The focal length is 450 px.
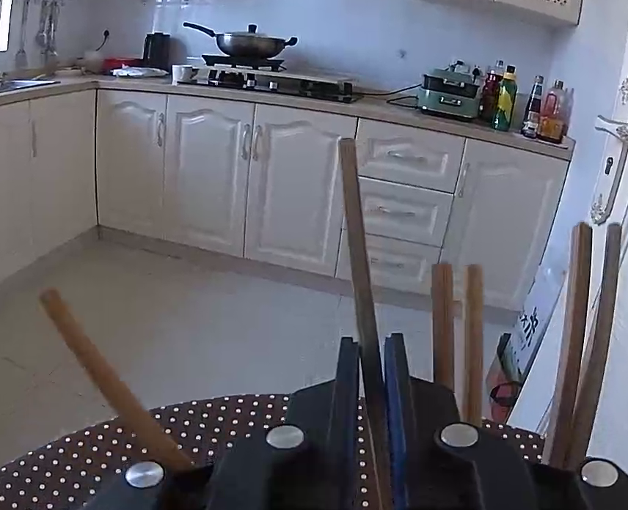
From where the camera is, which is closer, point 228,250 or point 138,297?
point 138,297

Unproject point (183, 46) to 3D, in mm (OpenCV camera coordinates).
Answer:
(-697, -1050, 2093)

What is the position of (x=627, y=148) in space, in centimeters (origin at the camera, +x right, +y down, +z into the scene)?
(46.1, -15.8, 54.5)

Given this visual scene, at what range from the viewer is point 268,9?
194.5 centimetres

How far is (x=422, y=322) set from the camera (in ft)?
5.594

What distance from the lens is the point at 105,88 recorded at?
68.57 inches

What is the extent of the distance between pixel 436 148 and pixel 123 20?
1857mm

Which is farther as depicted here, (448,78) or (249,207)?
(249,207)

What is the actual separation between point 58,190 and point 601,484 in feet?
6.599

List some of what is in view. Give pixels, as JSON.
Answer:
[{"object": "round brown polka-dot table", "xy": [22, 508]}]

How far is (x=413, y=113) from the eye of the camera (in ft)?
5.352

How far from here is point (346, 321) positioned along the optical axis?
5.514 feet

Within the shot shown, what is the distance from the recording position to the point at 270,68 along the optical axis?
1.851 m

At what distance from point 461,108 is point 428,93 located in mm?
138

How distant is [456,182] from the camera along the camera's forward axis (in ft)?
5.142

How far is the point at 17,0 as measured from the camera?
161.5 cm

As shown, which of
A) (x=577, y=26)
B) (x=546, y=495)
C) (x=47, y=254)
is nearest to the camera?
(x=546, y=495)

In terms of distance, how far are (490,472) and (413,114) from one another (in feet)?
5.432
